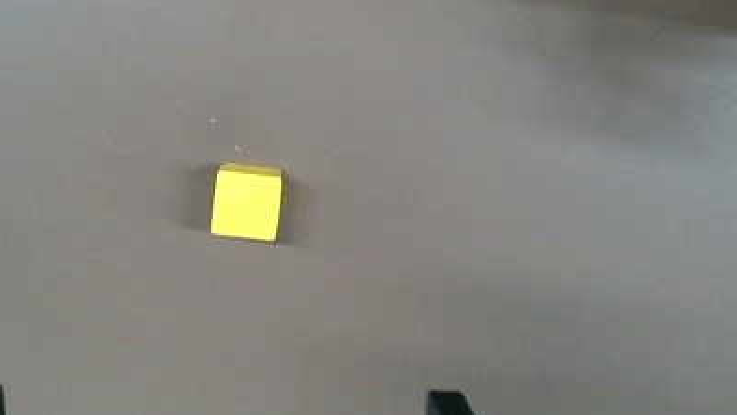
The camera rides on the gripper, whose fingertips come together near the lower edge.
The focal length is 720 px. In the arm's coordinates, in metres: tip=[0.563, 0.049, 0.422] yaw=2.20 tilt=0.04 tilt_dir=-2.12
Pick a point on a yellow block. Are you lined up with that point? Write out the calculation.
Yellow block: at (247, 210)
Where the gripper would land: (258, 189)
Offset right in the picture: about -0.009 m
Offset up in the picture: about -0.016 m
Picture right, in the arm's axes = (cos(yaw), sin(yaw)) = (cos(2.20), sin(2.20)) = (-0.589, 0.808)
Picture up, in the arm's axes = (-sin(yaw), cos(yaw)) = (-0.808, -0.589)
Move = offset right * picture right + offset up * picture up = -0.009 * (-0.589, 0.808) + (-0.016) * (-0.808, -0.589) = (0.018, 0.002) m
Goal = tip + move = (0.563, 0.049) + (0.018, 0.002) = (0.581, 0.051) m
Length of the move = sqrt(0.018^2 + 0.002^2) = 0.018 m
Lined up (within 0.02 m)? 0.018 < 0.02, so yes
